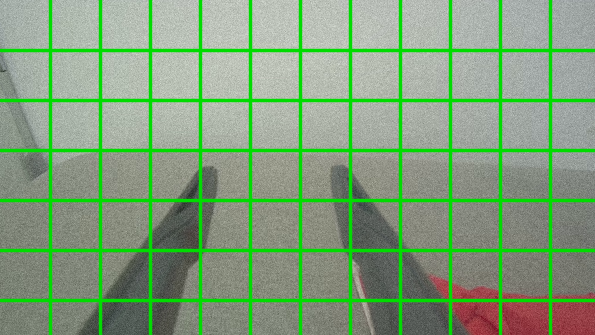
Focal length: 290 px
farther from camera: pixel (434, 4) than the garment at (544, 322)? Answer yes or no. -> yes
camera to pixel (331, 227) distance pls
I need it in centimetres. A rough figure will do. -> 33
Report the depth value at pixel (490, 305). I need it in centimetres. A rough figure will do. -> 22
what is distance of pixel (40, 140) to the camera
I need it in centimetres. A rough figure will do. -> 70
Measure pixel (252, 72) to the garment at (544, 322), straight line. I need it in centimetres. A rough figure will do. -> 59
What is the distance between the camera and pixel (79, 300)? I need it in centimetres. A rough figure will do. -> 24
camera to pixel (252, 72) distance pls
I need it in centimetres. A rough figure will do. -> 62
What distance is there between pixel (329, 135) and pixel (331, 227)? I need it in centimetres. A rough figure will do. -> 39
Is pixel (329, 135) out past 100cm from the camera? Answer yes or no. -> no
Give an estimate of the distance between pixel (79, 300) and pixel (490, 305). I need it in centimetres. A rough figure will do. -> 33
